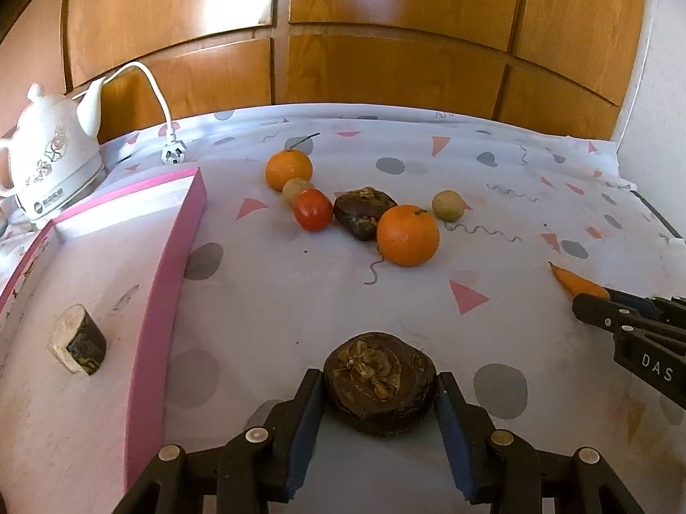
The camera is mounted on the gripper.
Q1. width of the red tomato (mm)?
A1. 25 millimeters

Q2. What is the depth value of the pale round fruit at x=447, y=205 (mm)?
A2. 225 millimeters

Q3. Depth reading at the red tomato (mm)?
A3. 188 millimeters

